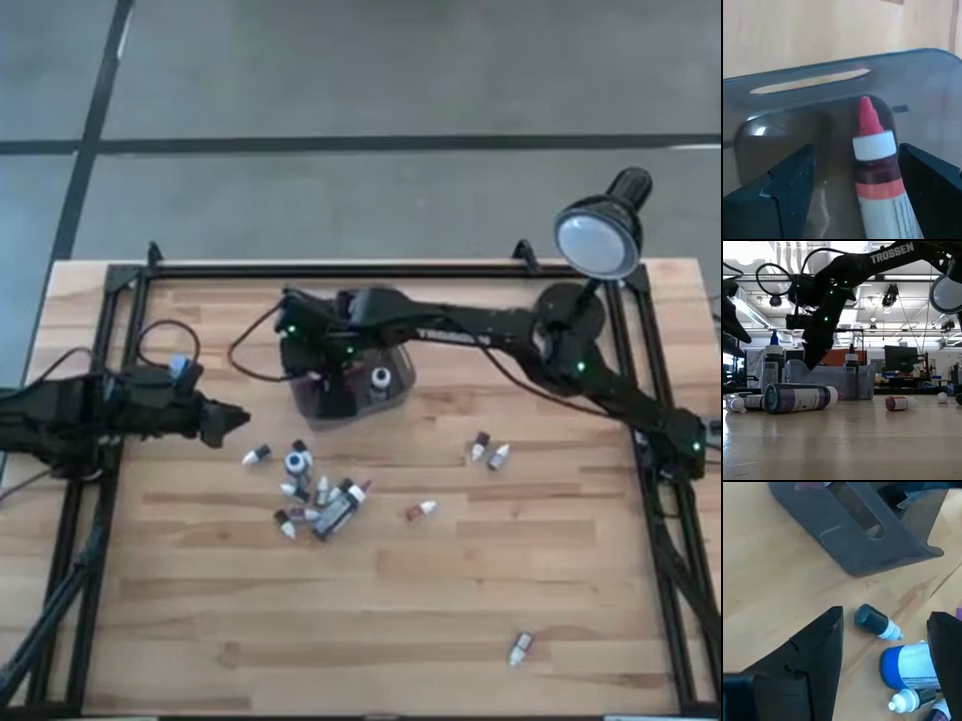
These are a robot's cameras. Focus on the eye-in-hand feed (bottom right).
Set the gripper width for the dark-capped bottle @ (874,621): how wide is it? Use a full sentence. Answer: The width across the dark-capped bottle @ (874,621) works out to 18 mm.
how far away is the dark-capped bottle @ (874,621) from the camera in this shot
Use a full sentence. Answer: The range from the camera to the dark-capped bottle @ (874,621) is 223 mm.
